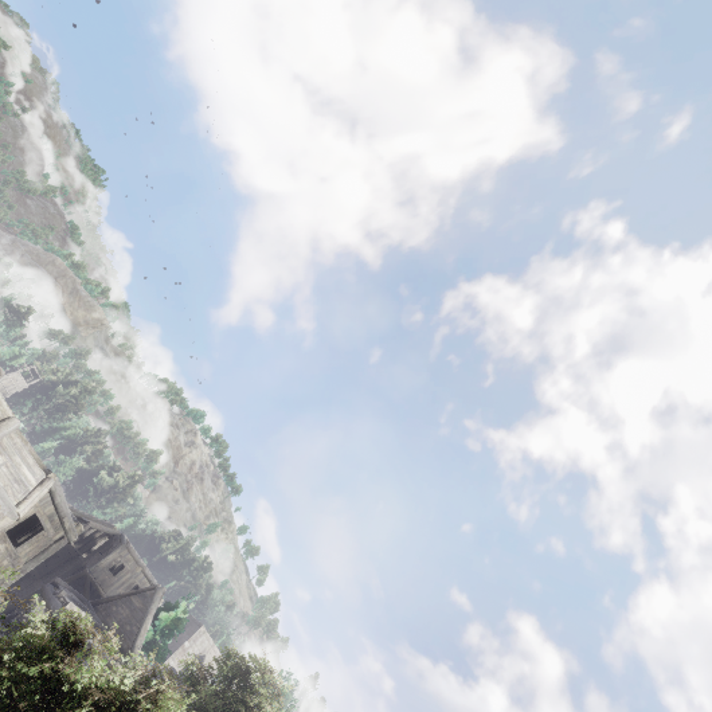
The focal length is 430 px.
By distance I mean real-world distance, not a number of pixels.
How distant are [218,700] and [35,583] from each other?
26.4 meters

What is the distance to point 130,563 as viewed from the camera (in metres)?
32.0

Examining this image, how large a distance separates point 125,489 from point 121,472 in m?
2.95

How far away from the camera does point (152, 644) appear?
114 ft

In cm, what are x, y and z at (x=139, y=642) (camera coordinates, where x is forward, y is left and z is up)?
(1987, 1038, -1365)

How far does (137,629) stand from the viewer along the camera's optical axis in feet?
68.2

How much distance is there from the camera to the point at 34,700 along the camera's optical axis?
677 centimetres

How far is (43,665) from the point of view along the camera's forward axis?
691 cm

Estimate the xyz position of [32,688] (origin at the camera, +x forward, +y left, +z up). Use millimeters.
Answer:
(6561, 5126, -5259)

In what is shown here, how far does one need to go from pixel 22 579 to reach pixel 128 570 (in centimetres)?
912

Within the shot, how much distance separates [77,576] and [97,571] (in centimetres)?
126

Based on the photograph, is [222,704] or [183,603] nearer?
[222,704]

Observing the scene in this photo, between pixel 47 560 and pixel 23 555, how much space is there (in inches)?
1099

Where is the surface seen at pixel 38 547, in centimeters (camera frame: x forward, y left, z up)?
(1512, 1151, -693)

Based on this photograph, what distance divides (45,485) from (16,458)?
1.33 meters

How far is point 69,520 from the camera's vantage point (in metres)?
15.8

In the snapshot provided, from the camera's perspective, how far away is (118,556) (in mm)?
31558

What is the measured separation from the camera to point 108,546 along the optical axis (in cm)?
3273

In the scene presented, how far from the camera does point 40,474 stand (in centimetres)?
1515
